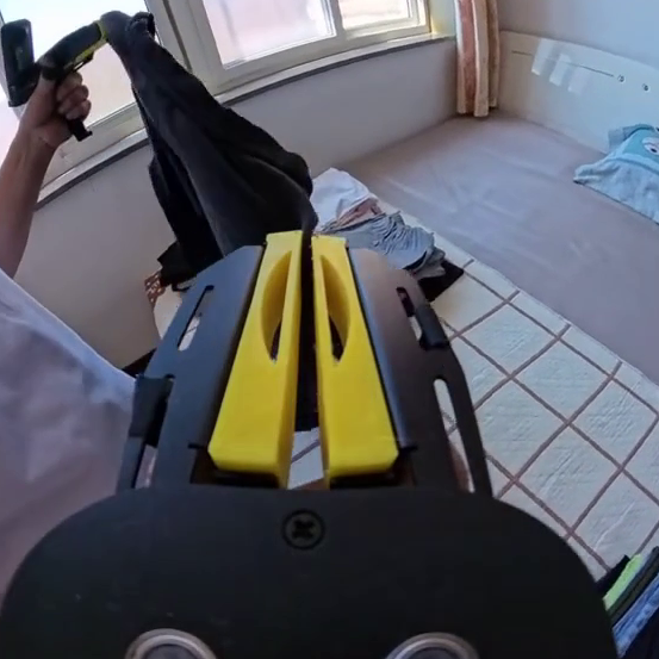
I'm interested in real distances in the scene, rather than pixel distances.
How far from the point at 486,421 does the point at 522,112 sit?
198.6 cm

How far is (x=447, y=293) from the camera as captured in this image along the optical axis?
99.9 centimetres

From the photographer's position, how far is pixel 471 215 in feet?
3.976

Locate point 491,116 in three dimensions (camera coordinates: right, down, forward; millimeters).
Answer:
(1075, -1321, 1711)

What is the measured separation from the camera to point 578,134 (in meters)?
1.413

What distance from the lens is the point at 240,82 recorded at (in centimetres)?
123.5

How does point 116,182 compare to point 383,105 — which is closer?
point 116,182

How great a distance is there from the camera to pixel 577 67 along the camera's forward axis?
1161 millimetres

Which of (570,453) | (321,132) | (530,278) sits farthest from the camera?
(321,132)

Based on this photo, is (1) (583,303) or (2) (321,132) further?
(2) (321,132)

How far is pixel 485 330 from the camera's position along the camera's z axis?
35.39 inches

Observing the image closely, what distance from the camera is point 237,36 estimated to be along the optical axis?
1118mm

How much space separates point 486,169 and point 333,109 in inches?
31.79

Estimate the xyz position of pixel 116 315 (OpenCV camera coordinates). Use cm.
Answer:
(-98.2, -3.7, 135.1)

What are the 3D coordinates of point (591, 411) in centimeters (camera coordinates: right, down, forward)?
(66.7, 23.4, 70.0)

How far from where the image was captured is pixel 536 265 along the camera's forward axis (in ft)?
3.315

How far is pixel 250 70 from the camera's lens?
1226mm

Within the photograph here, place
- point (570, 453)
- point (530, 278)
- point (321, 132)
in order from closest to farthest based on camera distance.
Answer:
point (570, 453), point (530, 278), point (321, 132)

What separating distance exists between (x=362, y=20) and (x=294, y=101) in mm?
808

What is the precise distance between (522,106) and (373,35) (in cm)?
104.5

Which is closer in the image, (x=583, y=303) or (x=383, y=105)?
(x=583, y=303)

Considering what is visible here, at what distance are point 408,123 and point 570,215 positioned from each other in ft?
3.451

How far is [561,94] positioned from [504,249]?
1.306 m
